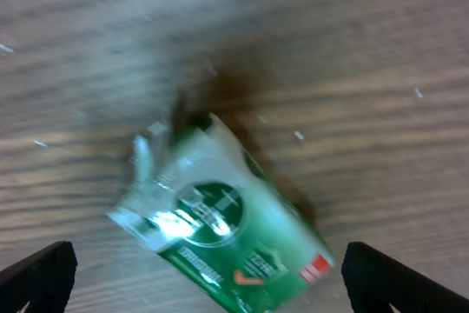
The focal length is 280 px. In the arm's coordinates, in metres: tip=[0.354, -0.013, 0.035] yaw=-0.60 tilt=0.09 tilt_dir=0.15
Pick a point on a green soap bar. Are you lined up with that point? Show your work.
Green soap bar: at (220, 223)
Spot straight below the gripper: (202, 235)
Gap right in the image: about 0.007 m
Gap up in the image: about 0.005 m
Image right, in the arm's axes = (cos(yaw), sin(yaw)) = (cos(-0.60), sin(-0.60)) = (0.825, -0.565)
Image up, in the arm's axes = (-sin(yaw), cos(yaw)) = (0.565, 0.825)
Move = gap right * image right + gap up * image up = 0.007 * (0.825, -0.565) + 0.005 * (0.565, 0.825) = (0.009, 0.000) m
Goal = tip + move = (0.354, -0.013) + (0.009, 0.000) = (0.363, -0.013) m
Length of the move = sqrt(0.009^2 + 0.000^2) = 0.009 m
Lined up (within 0.02 m)? 0.009 < 0.02, so yes
